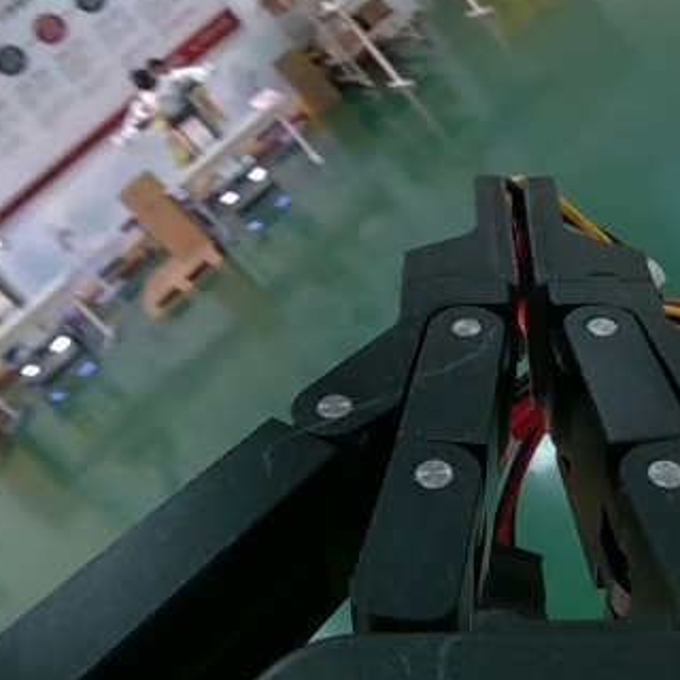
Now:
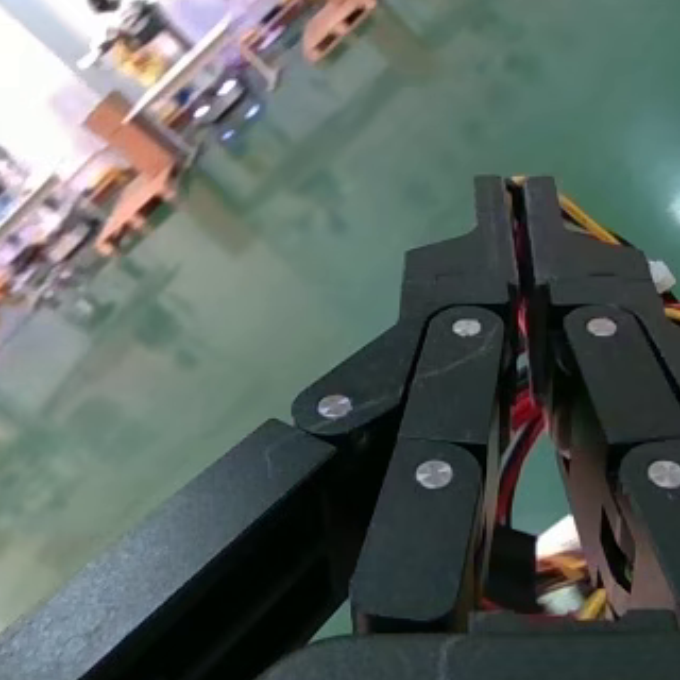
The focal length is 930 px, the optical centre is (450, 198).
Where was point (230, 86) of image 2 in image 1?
[63, 343]
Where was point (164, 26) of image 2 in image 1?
out of view
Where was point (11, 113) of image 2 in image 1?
out of view
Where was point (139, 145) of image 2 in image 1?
out of view
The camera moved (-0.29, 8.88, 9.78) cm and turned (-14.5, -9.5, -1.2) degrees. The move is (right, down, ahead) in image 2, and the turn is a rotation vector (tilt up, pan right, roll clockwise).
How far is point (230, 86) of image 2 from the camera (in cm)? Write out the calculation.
In image 1: (63, 343)
Lens distortion: small
With the camera's turn undone = (63, 343) rotated by (14.5, 9.5, 1.2) degrees = (236, 98)
Shift in y = 98 - 86 = 12 px
Pixels from centre = 98 - 198 = -100 px
Depth = (focal length * move down - pixels from centre * move ahead) / shift = (930 * 8.88 - (-100) * 9.78) / 12 = (8258.4 - (-978)) / 12 = 9236.4 / 12 = 769.7 cm
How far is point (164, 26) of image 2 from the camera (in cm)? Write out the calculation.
In image 1: out of view, so can't triangulate
Depth by eye ~ 763.9 cm
